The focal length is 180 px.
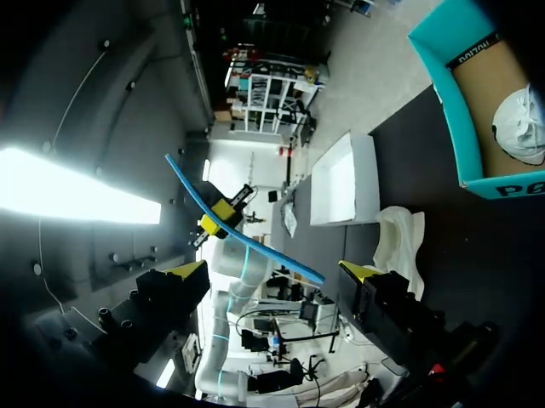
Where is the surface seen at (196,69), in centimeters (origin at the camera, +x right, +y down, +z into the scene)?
(-166.0, -279.5, 281.3)

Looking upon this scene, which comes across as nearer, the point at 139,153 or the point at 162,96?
the point at 139,153

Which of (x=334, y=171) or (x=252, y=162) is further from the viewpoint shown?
(x=252, y=162)

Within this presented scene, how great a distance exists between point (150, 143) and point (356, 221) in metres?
3.903

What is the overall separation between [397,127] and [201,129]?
5.550m

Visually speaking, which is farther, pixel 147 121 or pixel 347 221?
pixel 147 121

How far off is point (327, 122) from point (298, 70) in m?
1.161

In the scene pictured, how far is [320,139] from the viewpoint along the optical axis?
313.4 centimetres

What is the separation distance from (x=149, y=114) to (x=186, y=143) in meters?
2.308

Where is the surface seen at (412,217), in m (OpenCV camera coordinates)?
(0.308, 0.037, 0.316)

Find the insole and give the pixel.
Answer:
(269,252)

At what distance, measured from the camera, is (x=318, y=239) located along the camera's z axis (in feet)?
3.187

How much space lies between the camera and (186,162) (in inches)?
190.91

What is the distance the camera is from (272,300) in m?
2.082

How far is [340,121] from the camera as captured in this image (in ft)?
7.634

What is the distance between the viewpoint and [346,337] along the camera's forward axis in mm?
1520

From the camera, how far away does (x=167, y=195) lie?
4104 mm

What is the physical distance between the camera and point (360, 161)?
1.639 feet
